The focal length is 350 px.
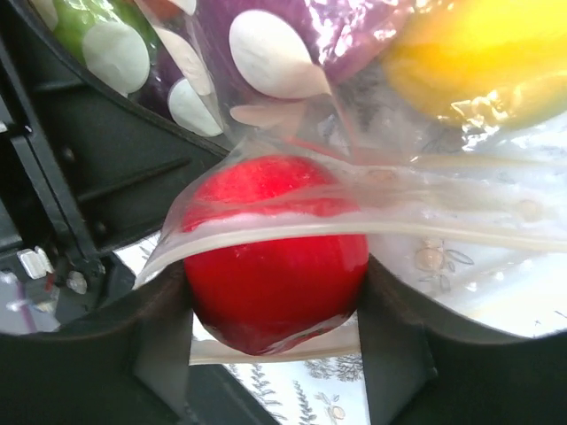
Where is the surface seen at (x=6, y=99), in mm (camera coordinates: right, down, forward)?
(-85, -36, 105)

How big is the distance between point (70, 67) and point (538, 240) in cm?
18.0

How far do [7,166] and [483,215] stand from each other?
0.17m

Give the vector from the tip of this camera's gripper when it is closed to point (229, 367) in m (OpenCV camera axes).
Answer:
(-0.034, 0.080, 0.077)

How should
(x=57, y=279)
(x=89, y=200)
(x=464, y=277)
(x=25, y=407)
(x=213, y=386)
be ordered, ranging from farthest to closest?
(x=57, y=279)
(x=213, y=386)
(x=464, y=277)
(x=89, y=200)
(x=25, y=407)

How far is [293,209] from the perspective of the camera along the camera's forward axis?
0.332ft

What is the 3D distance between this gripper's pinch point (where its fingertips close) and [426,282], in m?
0.07

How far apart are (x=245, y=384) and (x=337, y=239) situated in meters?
0.16

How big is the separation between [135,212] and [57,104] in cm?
4.7

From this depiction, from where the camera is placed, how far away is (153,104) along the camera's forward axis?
0.17m

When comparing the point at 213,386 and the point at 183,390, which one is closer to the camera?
the point at 183,390

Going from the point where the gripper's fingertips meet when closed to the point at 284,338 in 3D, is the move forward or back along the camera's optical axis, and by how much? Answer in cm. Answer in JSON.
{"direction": "back", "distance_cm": 3.9}

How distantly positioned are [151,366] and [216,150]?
9.5 cm

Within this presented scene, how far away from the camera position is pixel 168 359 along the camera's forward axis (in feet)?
0.31

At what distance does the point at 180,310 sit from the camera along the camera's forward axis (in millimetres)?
105

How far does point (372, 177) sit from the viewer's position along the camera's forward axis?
153 mm

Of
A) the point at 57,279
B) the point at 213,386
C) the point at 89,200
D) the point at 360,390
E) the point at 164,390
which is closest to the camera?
the point at 164,390

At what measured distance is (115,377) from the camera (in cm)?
6.6

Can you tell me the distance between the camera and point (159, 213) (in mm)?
147

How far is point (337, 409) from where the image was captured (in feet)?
0.62

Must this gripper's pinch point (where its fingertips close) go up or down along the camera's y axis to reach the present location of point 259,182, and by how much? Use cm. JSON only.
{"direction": "up", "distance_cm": 2.9}

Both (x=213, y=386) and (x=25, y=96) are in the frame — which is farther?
(x=213, y=386)

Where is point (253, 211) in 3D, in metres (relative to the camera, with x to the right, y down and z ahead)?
(-0.009, -0.002, 0.102)

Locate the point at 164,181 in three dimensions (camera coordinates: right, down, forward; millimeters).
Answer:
(-50, -14, 146)

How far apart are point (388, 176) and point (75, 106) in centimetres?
12.5

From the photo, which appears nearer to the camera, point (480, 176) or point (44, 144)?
point (44, 144)

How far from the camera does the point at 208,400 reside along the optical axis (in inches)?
9.56
